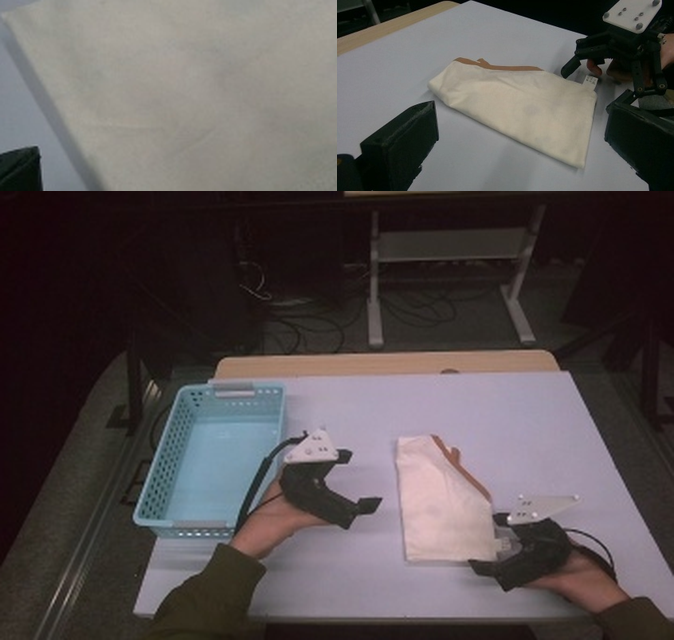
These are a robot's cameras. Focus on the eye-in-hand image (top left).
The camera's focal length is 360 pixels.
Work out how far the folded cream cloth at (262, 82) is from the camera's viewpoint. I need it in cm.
Approximately 12.0 centimetres
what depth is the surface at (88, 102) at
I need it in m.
Approximately 0.124 metres
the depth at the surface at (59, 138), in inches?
Approximately 5.2 inches
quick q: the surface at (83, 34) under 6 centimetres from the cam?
No
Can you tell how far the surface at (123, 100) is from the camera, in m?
Approximately 0.124 metres
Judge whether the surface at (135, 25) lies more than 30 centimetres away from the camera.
No
